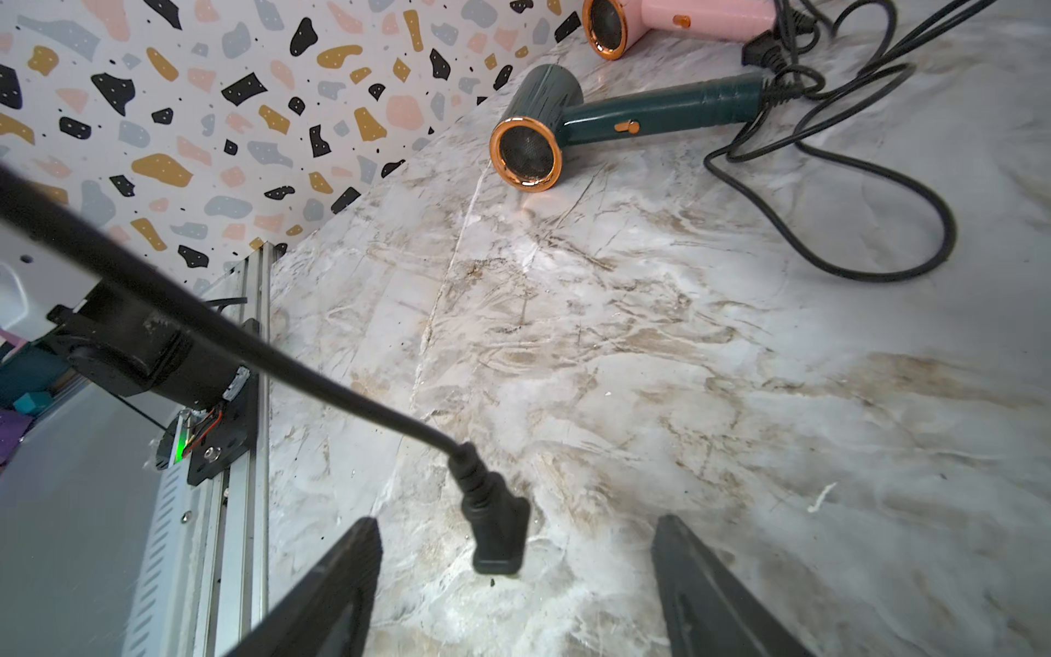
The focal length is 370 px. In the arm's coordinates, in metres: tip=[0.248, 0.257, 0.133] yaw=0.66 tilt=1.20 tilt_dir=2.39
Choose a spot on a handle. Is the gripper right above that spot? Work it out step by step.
Handle: at (724, 101)
Going straight down, the gripper lands at: (609, 597)
Error right in the image ≈ 0.148 m
Error up in the image ≈ 0.299 m
Image right, in the arm's axes = (cos(yaw), sin(yaw)) = (cos(0.66), sin(0.66)) = (0.790, 0.613)
Image up, in the arm's axes = (-sin(yaw), cos(yaw)) = (-0.613, 0.790)
Move = error right × image right + error up × image up = 0.148 × (0.790, 0.613) + 0.299 × (-0.613, 0.790) = (-0.066, 0.327) m
New position = tip + move = (0.248, 0.257) + (-0.066, 0.327) = (0.182, 0.584) m
Distance to move = √((-0.066)² + 0.327²) = 0.334 m
Lined up (within 0.02 m)? 0.334 ≥ 0.02, so no
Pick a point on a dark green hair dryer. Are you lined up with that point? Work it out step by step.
Dark green hair dryer: at (549, 121)
Going straight down, the gripper lands at: (609, 597)
Error right in the image ≈ 0.010 m, ignoring height (the point only appears left of the landing spot because of the viewpoint)
Error up in the image ≈ 0.333 m
Image right, in the arm's axes = (cos(yaw), sin(yaw)) = (cos(0.66), sin(0.66)) = (0.790, 0.613)
Image up, in the arm's axes = (-sin(yaw), cos(yaw)) = (-0.613, 0.790)
Move = error right × image right + error up × image up = 0.010 × (0.790, 0.613) + 0.333 × (-0.613, 0.790) = (-0.196, 0.269) m
New position = tip + move = (0.248, 0.257) + (-0.196, 0.269) = (0.052, 0.526) m
Distance to move = √((-0.196)² + 0.269²) = 0.333 m
Lined up (within 0.02 m)? 0.333 ≥ 0.02, so no
